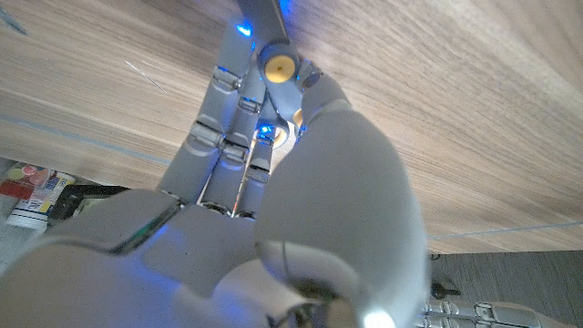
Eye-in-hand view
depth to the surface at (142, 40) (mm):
171
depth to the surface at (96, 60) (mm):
198
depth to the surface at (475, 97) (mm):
172
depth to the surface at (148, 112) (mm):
261
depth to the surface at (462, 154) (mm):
240
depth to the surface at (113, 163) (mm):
447
